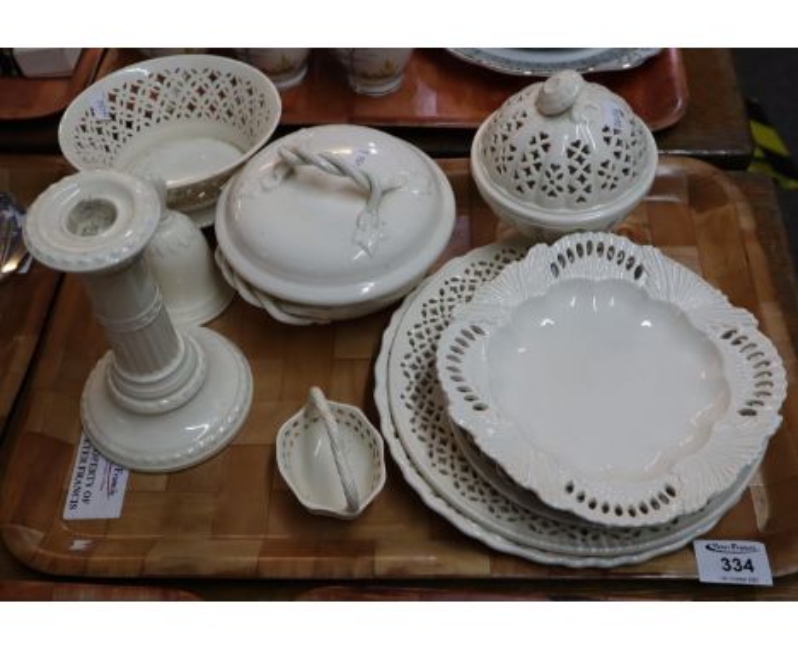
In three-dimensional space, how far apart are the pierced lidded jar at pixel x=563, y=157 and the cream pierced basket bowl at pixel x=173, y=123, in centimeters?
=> 31.6
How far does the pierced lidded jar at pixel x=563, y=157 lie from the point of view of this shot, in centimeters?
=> 74.2
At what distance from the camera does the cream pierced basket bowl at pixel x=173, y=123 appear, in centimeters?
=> 89.4
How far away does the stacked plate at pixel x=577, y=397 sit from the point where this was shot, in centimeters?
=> 73.8
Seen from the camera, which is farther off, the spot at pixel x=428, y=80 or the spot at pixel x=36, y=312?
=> spot at pixel x=428, y=80
